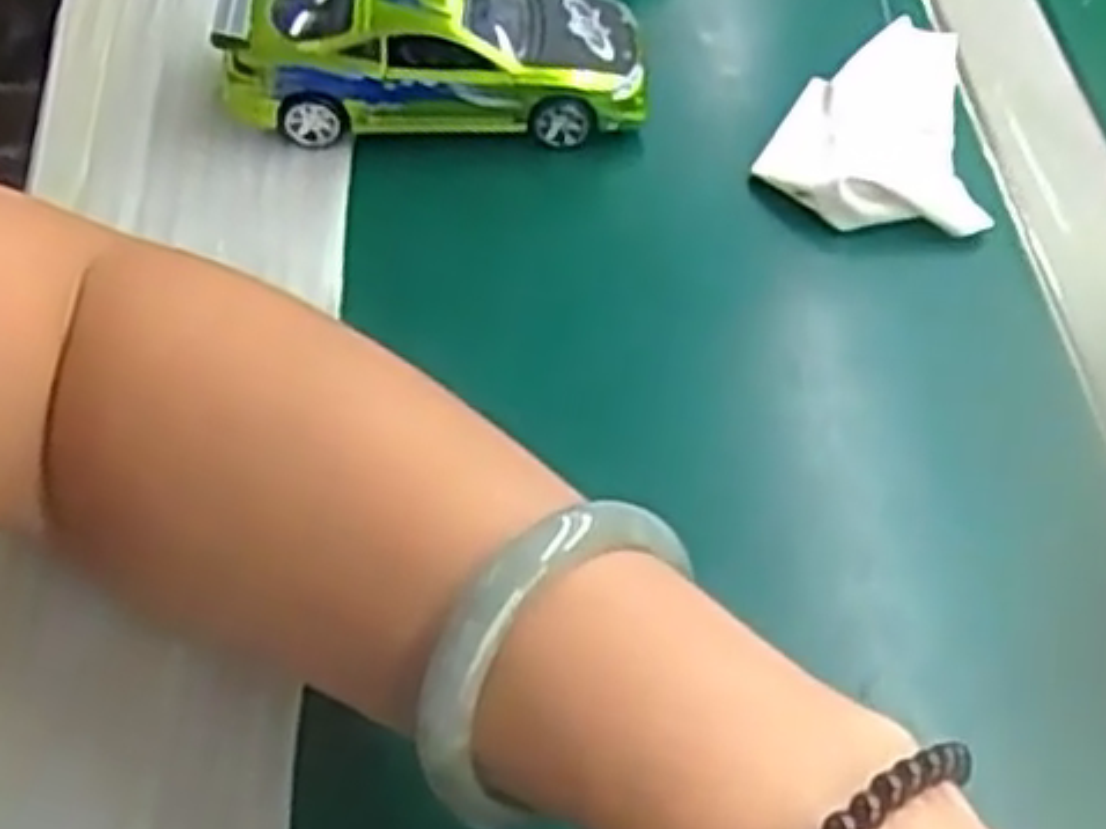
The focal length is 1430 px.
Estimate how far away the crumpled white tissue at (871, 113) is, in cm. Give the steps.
Endpoints: (751, 169), (956, 169)
Actual size ≈ 6.8 cm
Size in the image = 956 − 751 = 205 px
Distance = focal length × actual size / size in the image = 1430 × 6.8 / 205 = 47.4 cm
